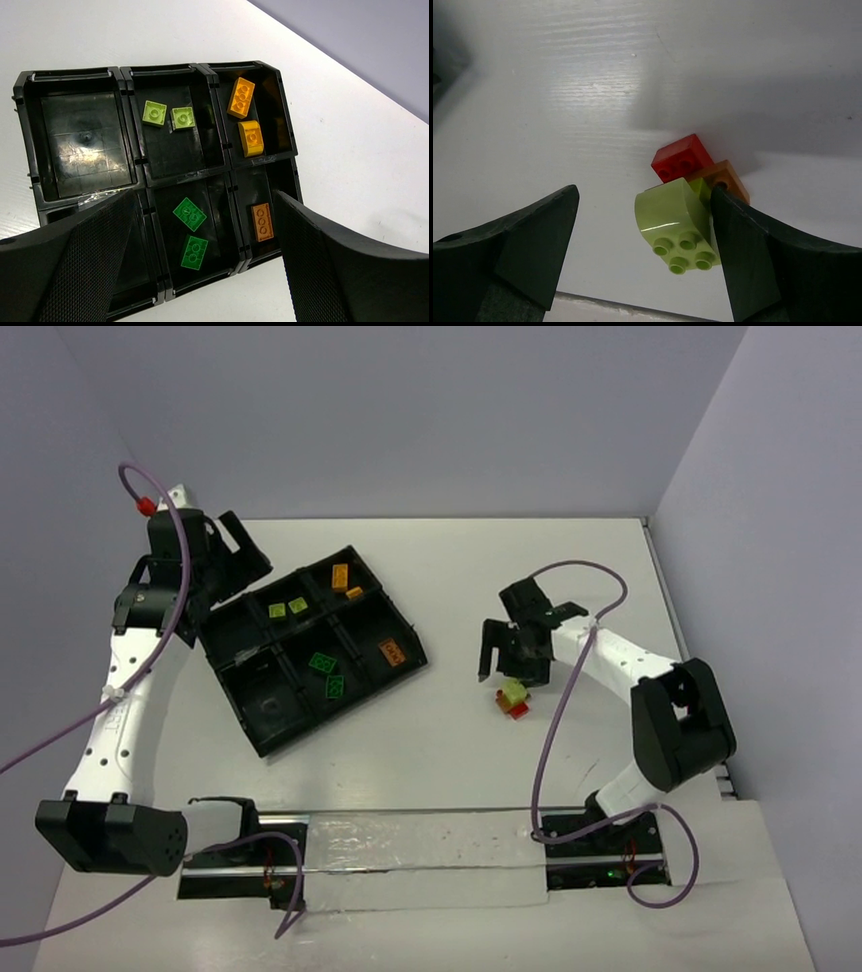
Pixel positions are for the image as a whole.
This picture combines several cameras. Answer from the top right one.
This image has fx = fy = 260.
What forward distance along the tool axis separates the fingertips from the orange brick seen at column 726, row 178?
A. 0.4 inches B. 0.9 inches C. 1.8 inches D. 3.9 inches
A. 0.4 inches

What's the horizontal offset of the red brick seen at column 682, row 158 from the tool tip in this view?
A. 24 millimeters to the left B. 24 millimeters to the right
B. 24 millimeters to the right

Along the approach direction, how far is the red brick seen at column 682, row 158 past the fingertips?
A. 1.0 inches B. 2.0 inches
A. 1.0 inches

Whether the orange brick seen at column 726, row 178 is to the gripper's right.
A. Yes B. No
A. Yes

